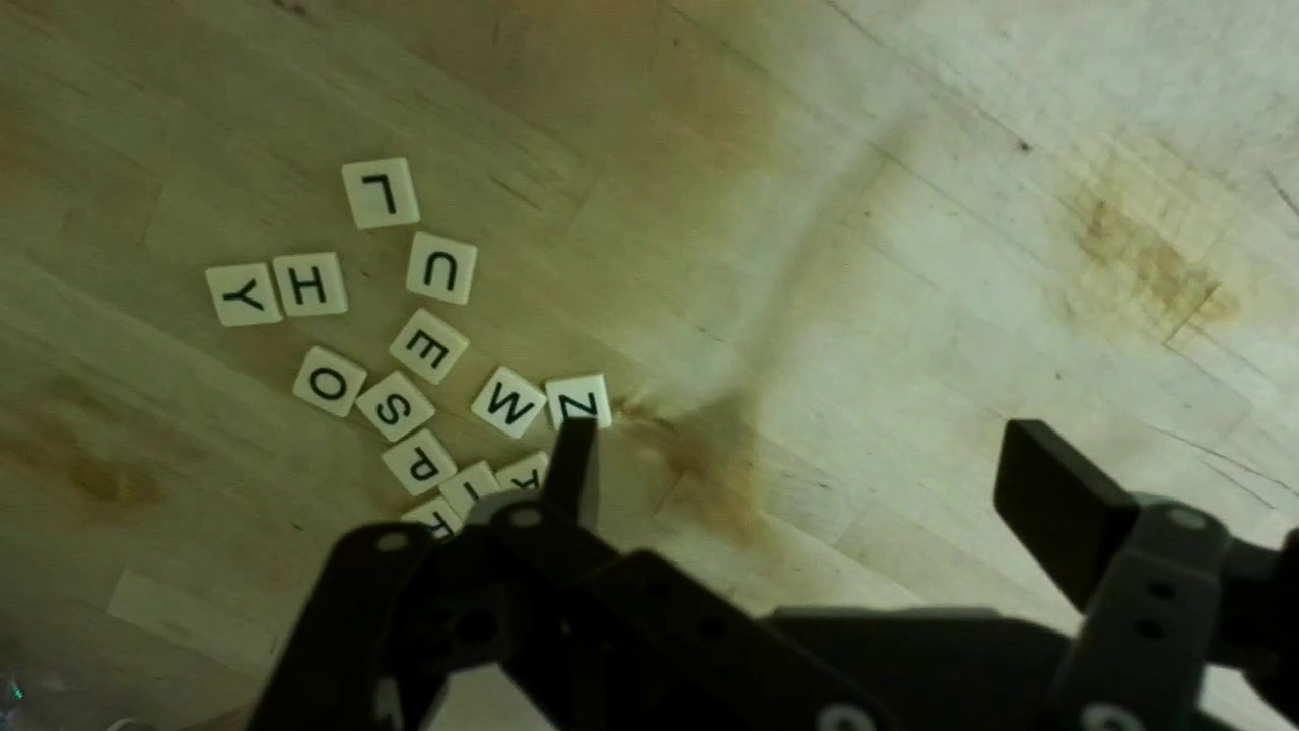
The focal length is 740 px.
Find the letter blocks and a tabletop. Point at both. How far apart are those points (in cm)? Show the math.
Letter blocks: at (441, 268), depth ≈ 22.4 cm
Tabletop: at (1015, 223), depth ≈ 22.2 cm
Difference in the image plane ≈ 17.2 cm
Depth difference = 22.4 − 22.2 = 0.2 cm
Distance = √(difference in the image plane² + depth difference²) = √(17.2² + 0.2²) = 17.2 cm
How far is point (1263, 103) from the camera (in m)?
0.209
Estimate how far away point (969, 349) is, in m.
0.236
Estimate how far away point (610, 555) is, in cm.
10.1
